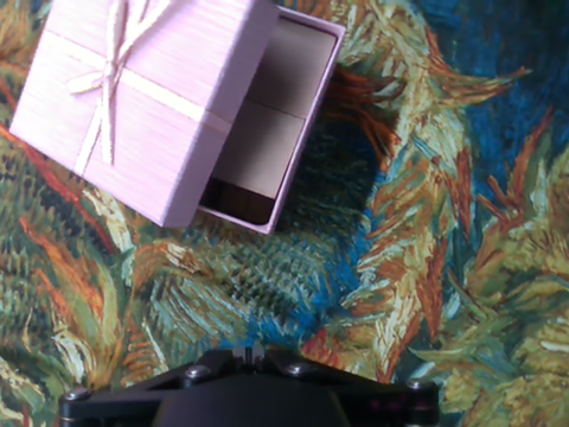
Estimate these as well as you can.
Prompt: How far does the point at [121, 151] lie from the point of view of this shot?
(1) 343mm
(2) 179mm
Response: 1

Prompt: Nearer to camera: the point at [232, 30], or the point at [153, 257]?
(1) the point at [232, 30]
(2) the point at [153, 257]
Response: 1

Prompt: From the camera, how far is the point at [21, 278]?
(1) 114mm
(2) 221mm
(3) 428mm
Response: 3

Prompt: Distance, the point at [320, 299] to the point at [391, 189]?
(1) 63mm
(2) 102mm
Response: 2

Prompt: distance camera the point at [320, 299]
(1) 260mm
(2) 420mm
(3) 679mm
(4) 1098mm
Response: 2

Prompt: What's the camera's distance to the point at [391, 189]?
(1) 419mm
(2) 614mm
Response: 1

